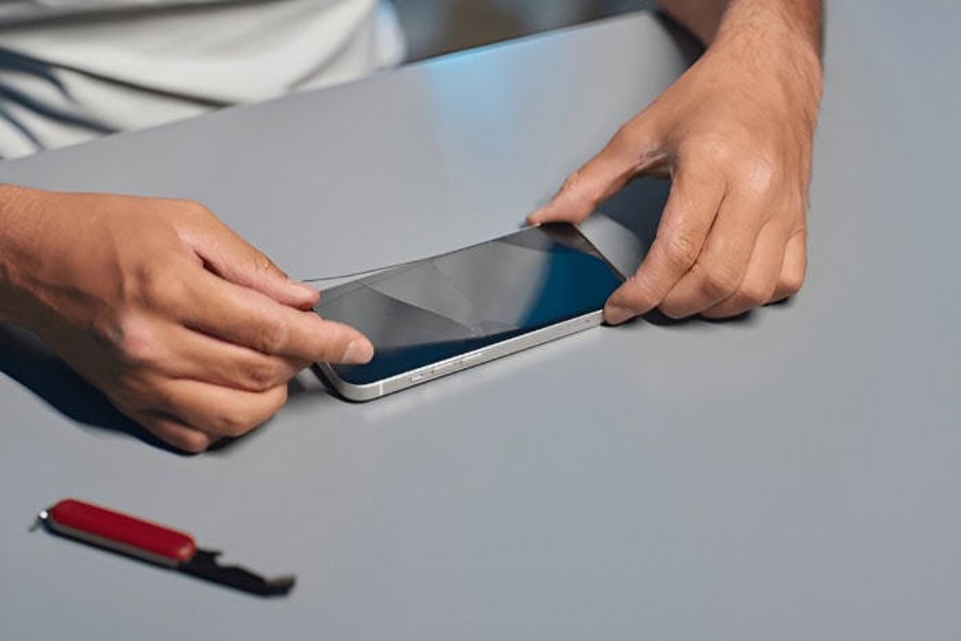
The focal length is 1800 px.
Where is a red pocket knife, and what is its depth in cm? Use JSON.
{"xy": [154, 545], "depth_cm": 72.8}
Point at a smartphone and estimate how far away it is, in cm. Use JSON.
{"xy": [468, 306], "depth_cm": 82.7}
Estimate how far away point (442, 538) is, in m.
0.743
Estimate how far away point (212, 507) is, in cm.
75.2
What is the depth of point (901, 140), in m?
0.970
